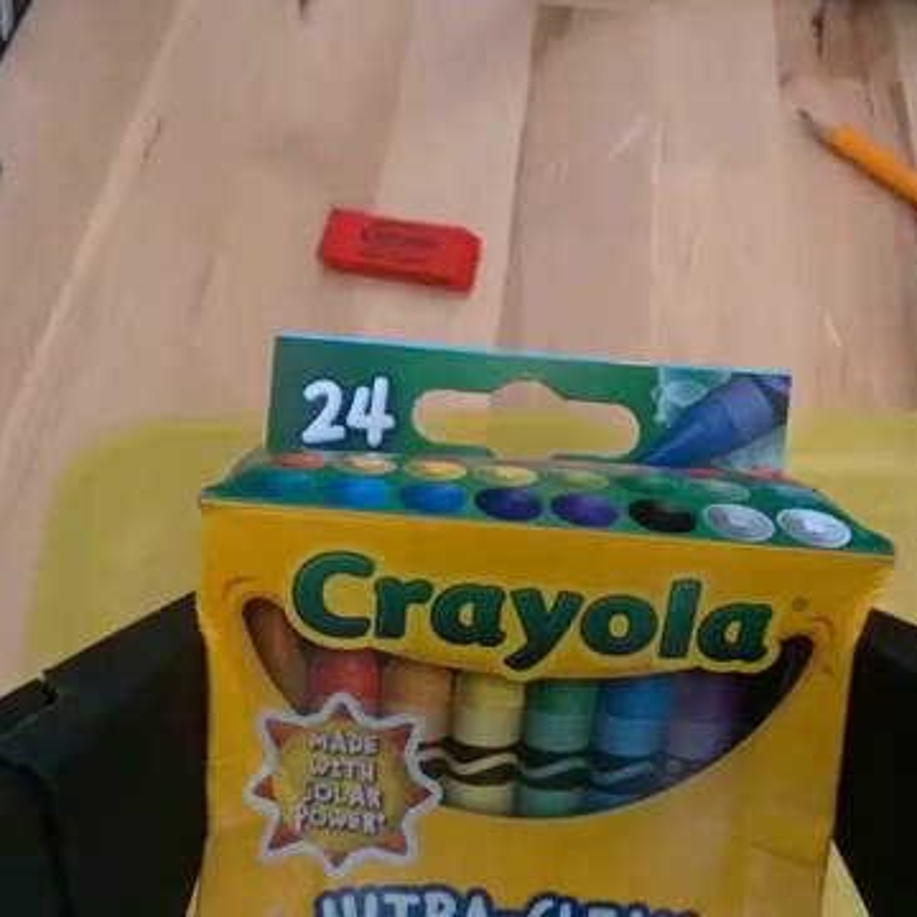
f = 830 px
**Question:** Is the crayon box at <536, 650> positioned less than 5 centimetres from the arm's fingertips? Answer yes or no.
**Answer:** yes

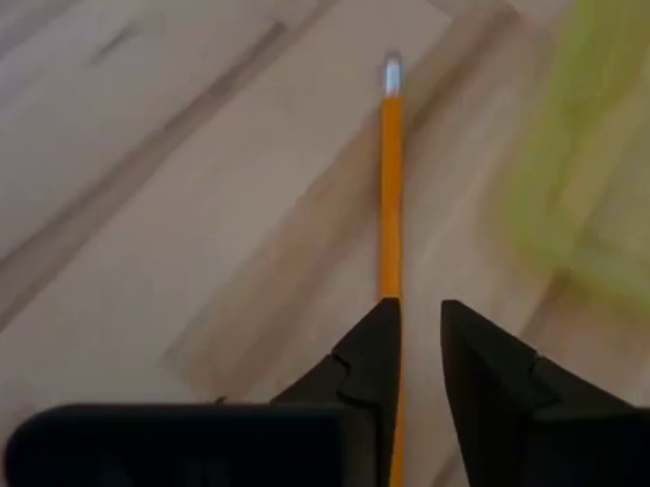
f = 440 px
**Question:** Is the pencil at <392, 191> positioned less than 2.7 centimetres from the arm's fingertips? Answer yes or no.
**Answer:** no

